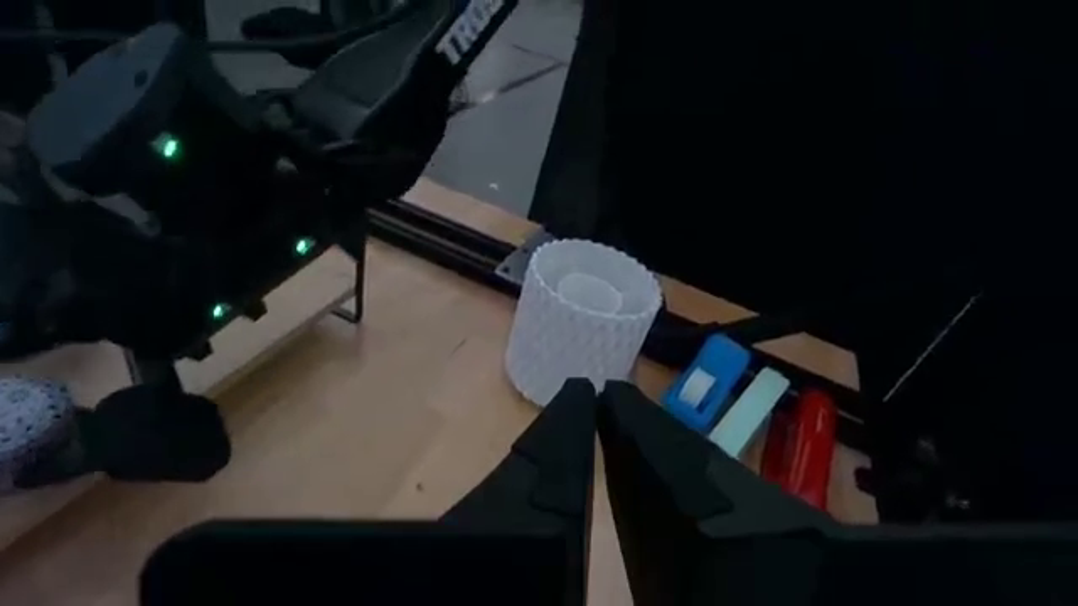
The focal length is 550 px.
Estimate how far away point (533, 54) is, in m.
4.00
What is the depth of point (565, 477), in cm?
6.6
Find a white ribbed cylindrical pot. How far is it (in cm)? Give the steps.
Pixel: (563, 312)
Endpoints: (517, 311), (643, 344)
Apparent span = √((643 - 517)² + (344 - 311)²) = 130 px
True span ≈ 11.3 cm
Distance from the camera = focal length · true span / apparent span = 550 · 11.3 / 130 = 47.8 cm
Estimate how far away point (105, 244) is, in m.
0.25
